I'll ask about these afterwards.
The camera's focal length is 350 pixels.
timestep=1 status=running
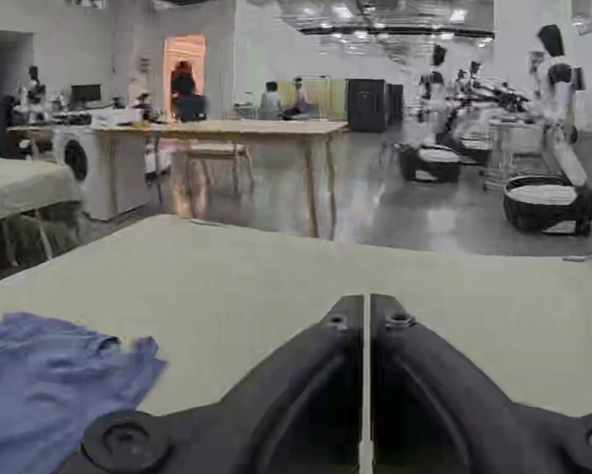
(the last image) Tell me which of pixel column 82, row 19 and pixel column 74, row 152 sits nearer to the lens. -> Pixel column 74, row 152.
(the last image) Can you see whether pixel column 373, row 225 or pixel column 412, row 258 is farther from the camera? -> Pixel column 373, row 225.
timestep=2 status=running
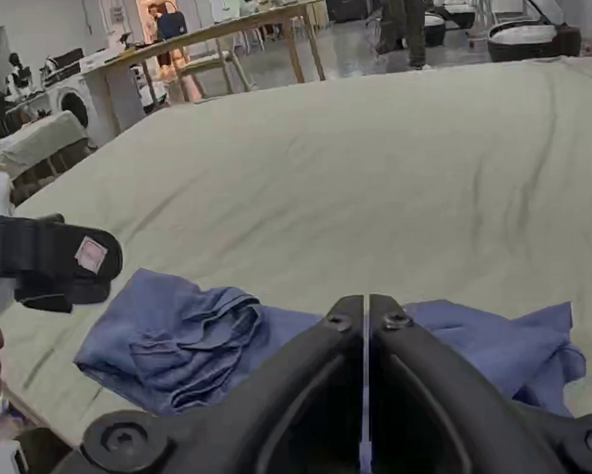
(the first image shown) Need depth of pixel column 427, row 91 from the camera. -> 3.30 m.
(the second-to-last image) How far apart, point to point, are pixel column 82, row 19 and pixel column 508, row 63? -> 8.58 m.
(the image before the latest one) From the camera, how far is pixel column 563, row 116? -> 1.68 m.
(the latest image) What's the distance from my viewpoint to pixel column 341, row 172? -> 0.55 m.
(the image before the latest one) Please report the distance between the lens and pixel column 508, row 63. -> 4.32 m.
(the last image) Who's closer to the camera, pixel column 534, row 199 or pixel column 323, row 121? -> Pixel column 534, row 199.
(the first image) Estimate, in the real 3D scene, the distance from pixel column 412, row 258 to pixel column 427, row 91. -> 3.00 m.
